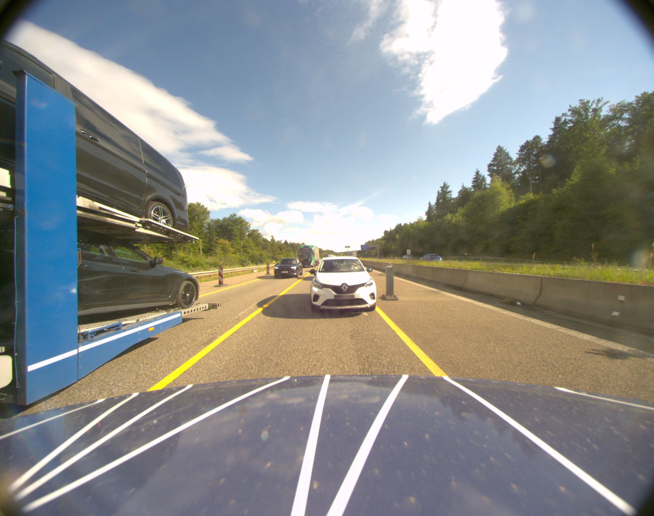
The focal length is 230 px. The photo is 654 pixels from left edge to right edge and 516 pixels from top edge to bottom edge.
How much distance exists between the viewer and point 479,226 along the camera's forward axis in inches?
1627

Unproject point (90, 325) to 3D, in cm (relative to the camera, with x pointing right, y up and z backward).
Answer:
(-336, -91, -325)

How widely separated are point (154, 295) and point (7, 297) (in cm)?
226

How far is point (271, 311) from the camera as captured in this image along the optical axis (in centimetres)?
740

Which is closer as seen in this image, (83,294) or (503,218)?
(83,294)

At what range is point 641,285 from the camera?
4590mm

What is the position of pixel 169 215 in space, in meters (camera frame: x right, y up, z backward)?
(-3.40, 0.97, -4.93)

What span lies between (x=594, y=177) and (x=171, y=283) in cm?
3945

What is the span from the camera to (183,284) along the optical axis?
209 inches

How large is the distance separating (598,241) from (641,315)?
31403 mm

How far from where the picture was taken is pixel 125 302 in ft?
12.4

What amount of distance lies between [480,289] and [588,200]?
29.1 metres

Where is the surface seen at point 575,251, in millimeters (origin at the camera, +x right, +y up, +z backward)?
(28969, 1067, -26897)

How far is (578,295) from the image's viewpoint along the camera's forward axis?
537 cm

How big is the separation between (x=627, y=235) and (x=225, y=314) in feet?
120

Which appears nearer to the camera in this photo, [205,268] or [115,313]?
[115,313]

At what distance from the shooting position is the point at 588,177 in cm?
2511

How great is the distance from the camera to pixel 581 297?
530 centimetres

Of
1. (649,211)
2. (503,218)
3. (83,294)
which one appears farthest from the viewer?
(503,218)

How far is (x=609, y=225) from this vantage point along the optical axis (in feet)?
75.5

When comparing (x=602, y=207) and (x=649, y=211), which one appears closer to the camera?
(x=649, y=211)

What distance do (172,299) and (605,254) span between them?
36.3 metres

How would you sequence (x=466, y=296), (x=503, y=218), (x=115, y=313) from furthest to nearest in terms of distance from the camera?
1. (x=503, y=218)
2. (x=466, y=296)
3. (x=115, y=313)
